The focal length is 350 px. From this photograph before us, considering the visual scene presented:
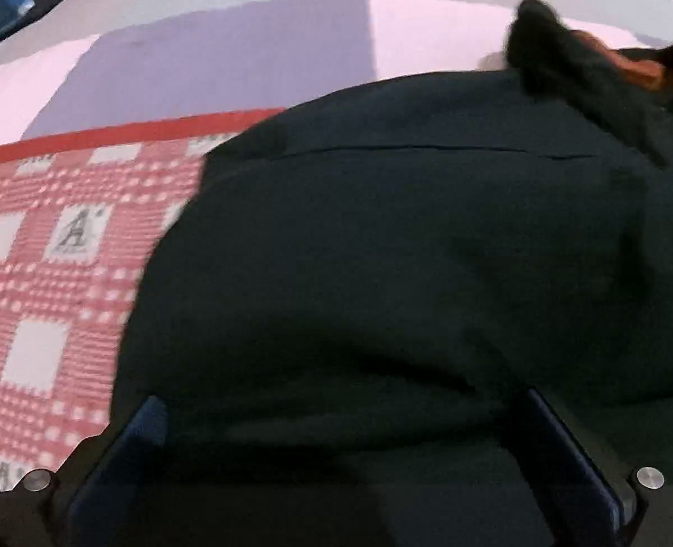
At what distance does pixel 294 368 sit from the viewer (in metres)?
0.10

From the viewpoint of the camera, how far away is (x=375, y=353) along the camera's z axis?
98 millimetres

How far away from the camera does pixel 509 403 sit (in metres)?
0.09

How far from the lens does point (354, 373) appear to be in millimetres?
99

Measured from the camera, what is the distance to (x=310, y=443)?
8.9 centimetres

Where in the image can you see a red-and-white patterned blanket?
(5,270)

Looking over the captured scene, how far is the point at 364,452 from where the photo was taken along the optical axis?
3.45 inches

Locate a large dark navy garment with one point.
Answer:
(425, 253)

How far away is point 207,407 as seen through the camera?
97 mm
